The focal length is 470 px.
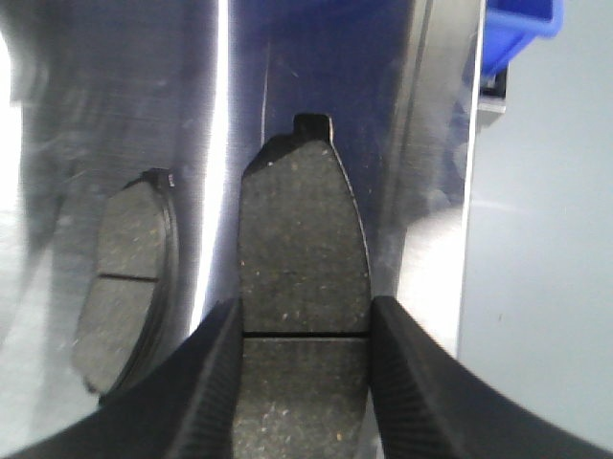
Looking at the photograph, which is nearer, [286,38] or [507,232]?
[286,38]

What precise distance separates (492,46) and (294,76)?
0.621 m

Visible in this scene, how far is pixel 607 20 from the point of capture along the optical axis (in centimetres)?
117.5

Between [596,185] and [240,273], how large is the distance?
1.171m

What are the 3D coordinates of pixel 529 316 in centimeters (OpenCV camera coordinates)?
(46.8, 21.2, 99.8)

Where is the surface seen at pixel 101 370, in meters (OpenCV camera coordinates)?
(-0.093, 0.071, 0.216)

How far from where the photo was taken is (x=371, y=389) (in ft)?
0.378

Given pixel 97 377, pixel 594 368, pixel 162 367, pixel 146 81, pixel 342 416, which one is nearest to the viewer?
pixel 162 367

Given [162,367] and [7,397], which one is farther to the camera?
[7,397]

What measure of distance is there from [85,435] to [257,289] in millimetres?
53

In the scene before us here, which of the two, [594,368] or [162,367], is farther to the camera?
[594,368]

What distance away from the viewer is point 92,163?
254 millimetres

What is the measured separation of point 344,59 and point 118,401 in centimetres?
22.0

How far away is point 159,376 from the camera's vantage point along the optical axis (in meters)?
0.082

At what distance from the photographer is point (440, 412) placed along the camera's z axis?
6.9 cm

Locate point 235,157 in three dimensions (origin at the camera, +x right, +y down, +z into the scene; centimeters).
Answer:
(-3.7, -3.1, 24.9)

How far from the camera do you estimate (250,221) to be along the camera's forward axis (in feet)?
0.386

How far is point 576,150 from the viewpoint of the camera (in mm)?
1097

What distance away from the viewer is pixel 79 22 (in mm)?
276

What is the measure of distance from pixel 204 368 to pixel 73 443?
22mm

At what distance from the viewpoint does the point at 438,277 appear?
0.740 feet

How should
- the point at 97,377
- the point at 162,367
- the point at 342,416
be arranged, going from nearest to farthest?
1. the point at 162,367
2. the point at 342,416
3. the point at 97,377

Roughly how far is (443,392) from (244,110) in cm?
20.6
